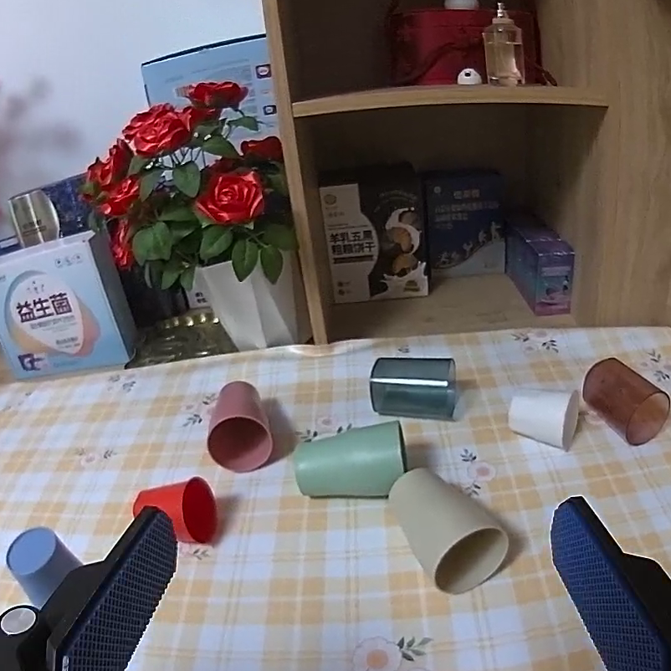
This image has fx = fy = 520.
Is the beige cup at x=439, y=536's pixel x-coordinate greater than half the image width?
yes

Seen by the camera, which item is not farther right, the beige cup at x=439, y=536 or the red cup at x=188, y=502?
the red cup

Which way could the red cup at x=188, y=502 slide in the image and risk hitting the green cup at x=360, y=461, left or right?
right

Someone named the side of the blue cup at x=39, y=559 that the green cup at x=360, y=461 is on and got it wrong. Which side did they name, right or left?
left

